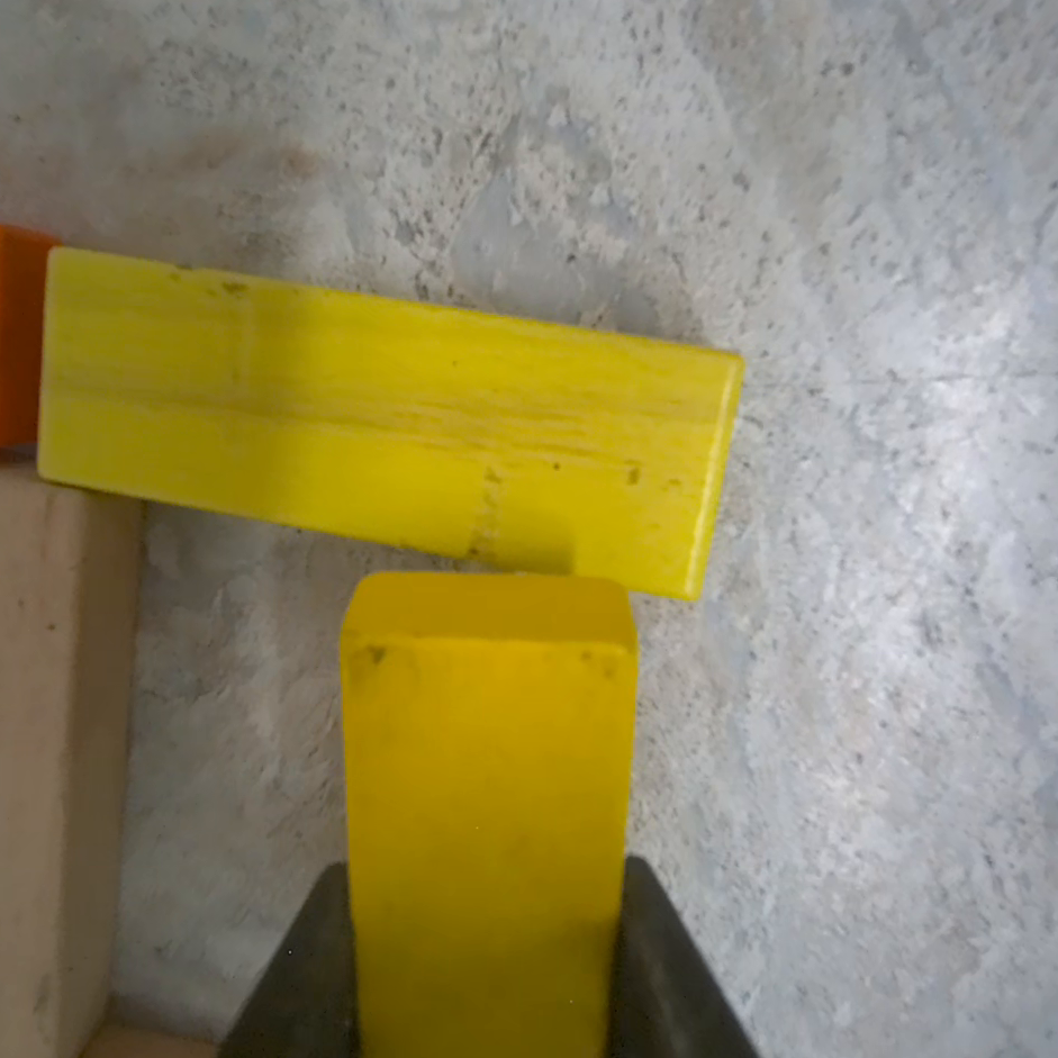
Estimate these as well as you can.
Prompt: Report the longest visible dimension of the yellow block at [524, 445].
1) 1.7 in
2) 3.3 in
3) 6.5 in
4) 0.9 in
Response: 2) 3.3 in

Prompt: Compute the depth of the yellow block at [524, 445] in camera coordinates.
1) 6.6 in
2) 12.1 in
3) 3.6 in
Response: 3) 3.6 in

